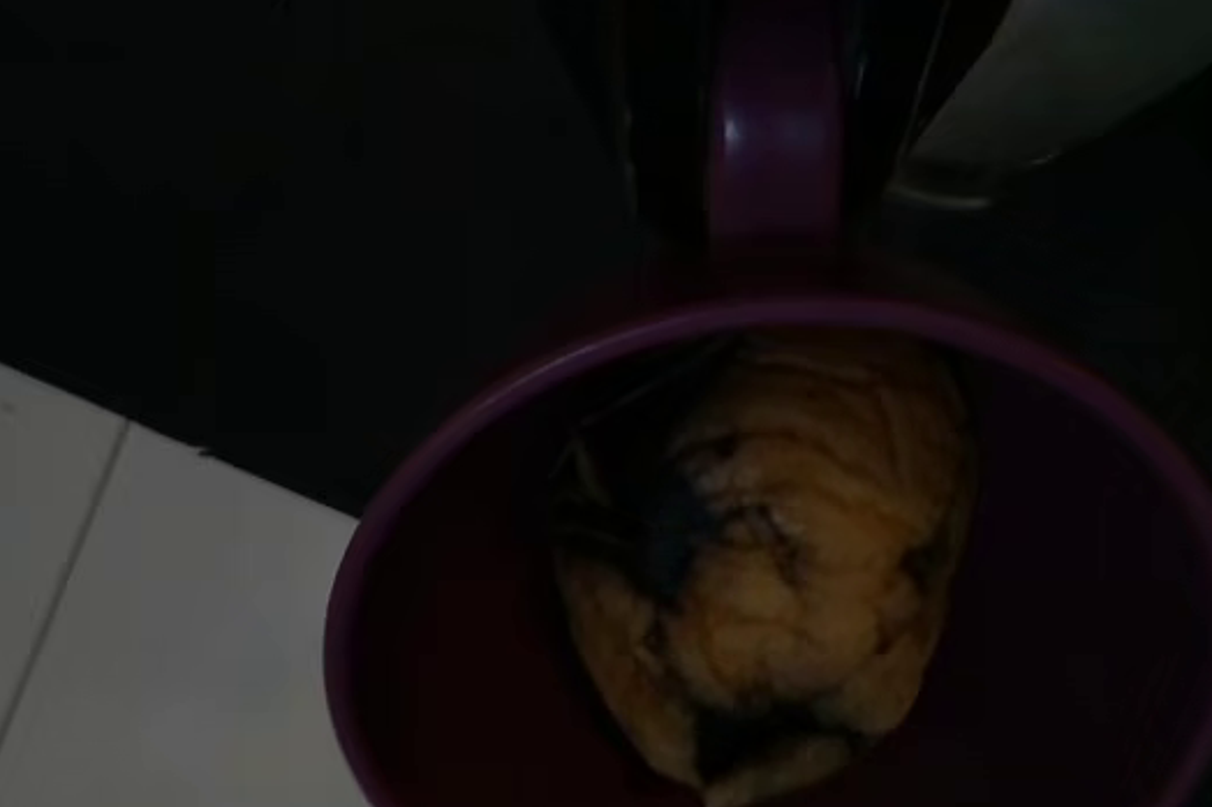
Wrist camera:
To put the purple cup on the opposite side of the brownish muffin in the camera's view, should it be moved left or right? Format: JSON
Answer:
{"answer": "left"}
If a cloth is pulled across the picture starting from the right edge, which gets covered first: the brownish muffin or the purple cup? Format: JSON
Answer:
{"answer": "the purple cup"}
